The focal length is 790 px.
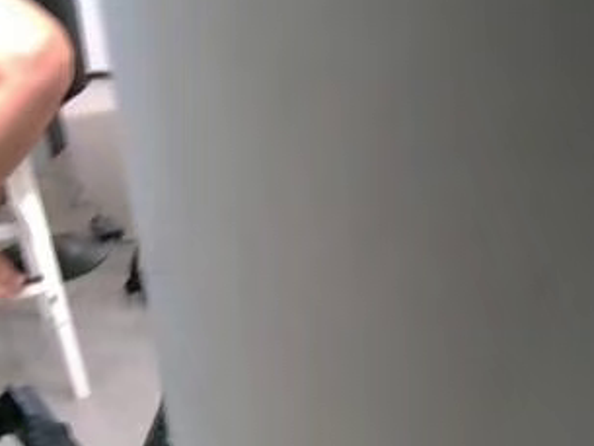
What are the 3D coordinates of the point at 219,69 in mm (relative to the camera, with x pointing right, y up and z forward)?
(-5, 10, 52)

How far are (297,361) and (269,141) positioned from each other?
0.67 inches

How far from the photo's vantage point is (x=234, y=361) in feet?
0.201

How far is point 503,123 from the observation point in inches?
1.73

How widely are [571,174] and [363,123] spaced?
0.012m

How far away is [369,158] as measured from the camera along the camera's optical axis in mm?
48

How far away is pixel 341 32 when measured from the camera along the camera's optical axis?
0.150 feet

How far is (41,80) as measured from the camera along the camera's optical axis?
1.214m

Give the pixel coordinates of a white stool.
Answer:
(41, 240)

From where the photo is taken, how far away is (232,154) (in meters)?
0.053

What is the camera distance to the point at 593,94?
0.139 ft

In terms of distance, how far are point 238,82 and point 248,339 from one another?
1.9 centimetres

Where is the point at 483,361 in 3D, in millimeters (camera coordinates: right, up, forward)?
(13, -9, 52)

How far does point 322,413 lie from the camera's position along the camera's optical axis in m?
0.060
